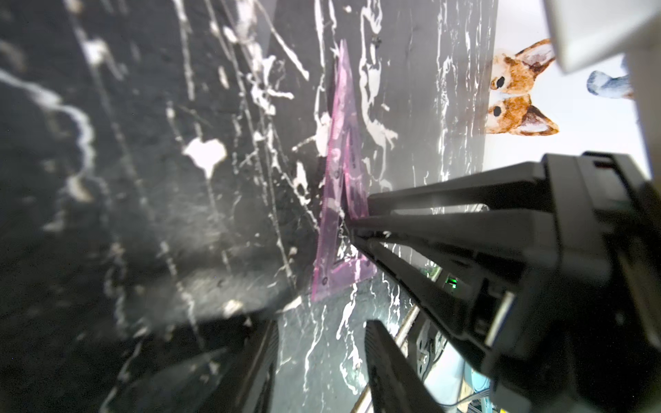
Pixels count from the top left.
Relative to the camera, the spot at (275, 295) sits at a depth of 9.7 centimeters.
Judging by eye, the spot at (217, 113) is 7.0 centimeters from the camera.
The distance between the lens and the spot at (57, 14) is 4.6 centimeters.
The estimated distance from the spot at (57, 14) to the spot at (217, 113) is 3.4 centimeters.
Measured in 3D, the distance from the spot at (286, 68) to the spot at (345, 171) is 5.4 centimeters.
The distance between the lens and the spot at (205, 223) is 7.2 centimeters.
Looking at the spot at (286, 68) and the spot at (345, 171), the one further back is the spot at (345, 171).
Measured from the camera, the spot at (308, 139) is 10.0 centimeters away.
